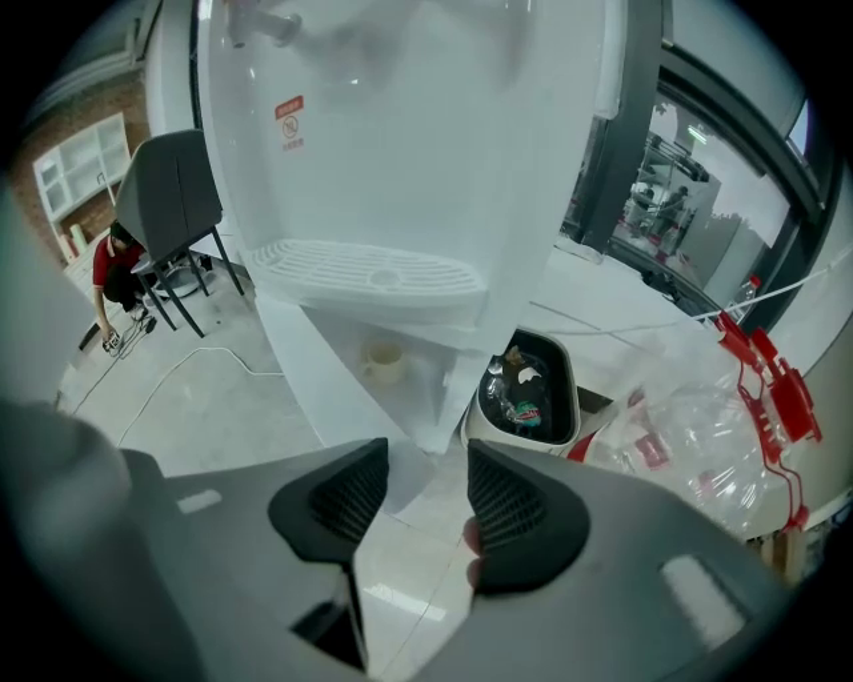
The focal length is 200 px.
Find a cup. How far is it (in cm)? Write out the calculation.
Pixel: (383, 361)
Edge pixels: (383, 340), (383, 384)
Size in pixels = 384 - 340 = 44 px
Physical size ≈ 9.8 cm
Depth = focal length × physical size / size in pixels = 200 × 9.8 / 44 = 44.5 cm
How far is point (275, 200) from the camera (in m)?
0.141
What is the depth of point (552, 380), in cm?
41.3
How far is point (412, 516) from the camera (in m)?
0.352
